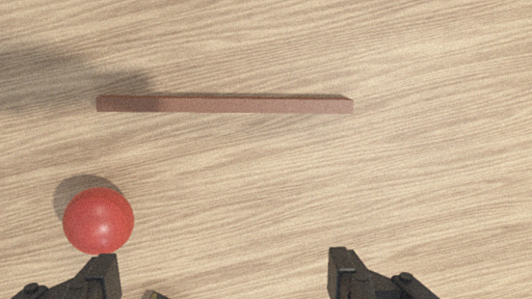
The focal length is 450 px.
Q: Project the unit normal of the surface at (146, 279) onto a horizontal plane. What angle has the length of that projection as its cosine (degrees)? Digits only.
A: 90
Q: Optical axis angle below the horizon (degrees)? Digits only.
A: 75
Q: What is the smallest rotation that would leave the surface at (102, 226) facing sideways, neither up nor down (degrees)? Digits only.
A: 67
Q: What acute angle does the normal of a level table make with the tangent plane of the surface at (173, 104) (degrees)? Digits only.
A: 90
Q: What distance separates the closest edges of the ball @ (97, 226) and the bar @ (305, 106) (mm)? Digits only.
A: 61
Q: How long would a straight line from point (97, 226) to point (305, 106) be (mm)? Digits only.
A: 191
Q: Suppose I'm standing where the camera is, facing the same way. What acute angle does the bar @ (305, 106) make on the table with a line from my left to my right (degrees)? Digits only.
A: 2
